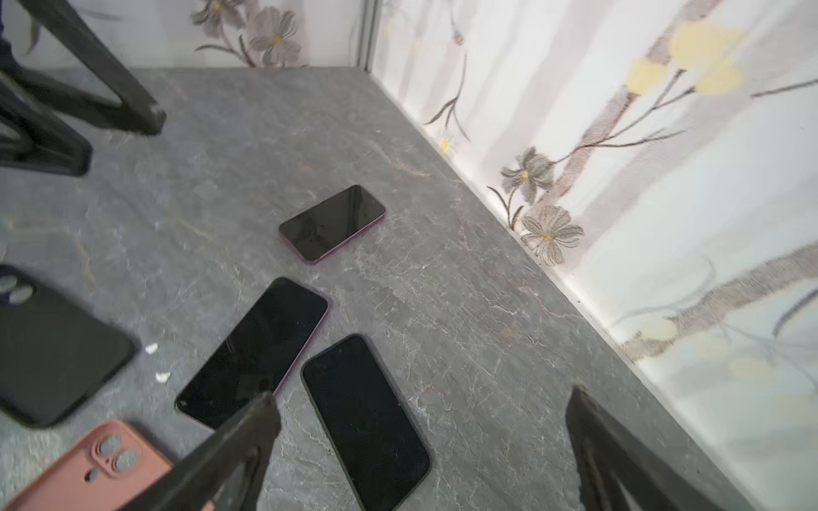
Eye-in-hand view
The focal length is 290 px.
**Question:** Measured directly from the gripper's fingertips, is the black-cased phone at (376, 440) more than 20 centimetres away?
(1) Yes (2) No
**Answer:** (1) Yes

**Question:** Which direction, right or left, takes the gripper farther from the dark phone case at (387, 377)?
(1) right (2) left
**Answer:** (1) right

